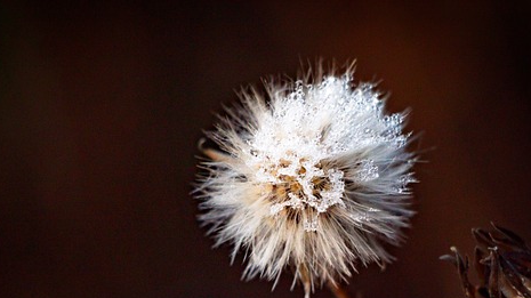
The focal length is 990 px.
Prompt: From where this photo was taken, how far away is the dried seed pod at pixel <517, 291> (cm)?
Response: roughly 10.2 cm

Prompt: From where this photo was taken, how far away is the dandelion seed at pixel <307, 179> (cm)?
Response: roughly 10.7 cm

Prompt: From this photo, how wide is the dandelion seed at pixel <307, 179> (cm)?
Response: roughly 2.4 cm

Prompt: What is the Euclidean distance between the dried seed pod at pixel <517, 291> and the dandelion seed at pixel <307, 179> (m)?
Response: roughly 0.025 m

